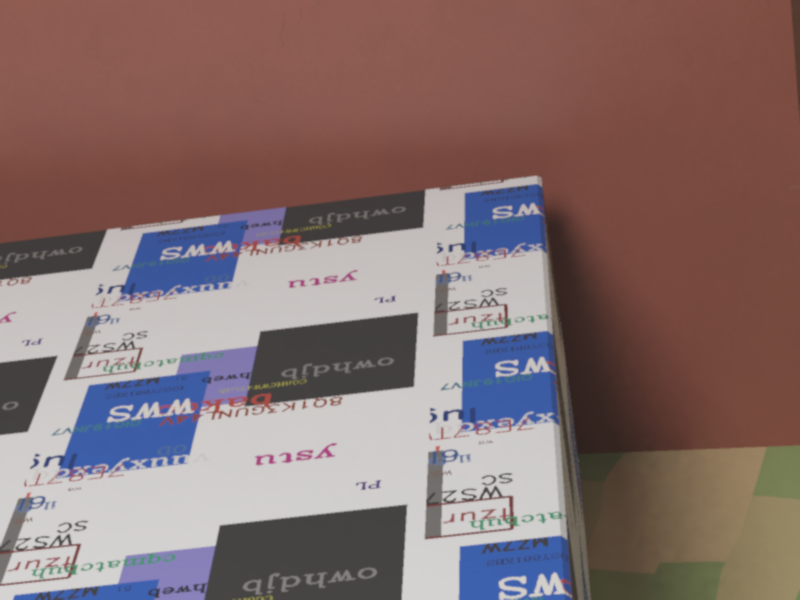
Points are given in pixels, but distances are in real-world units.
Query: How much is the distance from pixel [613, 185] to pixel [656, 209]?
Result: 0.4 inches
Query: If I'm looking through this camera, how far away is pixel [135, 314]?
A: 14.4 inches B: 7.6 inches
Result: A
Query: What's the range from the camera to pixel [613, 185]?
A: 15.9 inches B: 8.9 inches C: 5.0 inches
Result: A
Query: Looking at this photo, what's the depth of pixel [498, 388]?
A: 12.6 inches B: 8.9 inches
Result: A
Query: I'd like the distance from the camera to pixel [287, 420].
A: 22.7 inches B: 12.7 inches C: 7.1 inches
Result: B
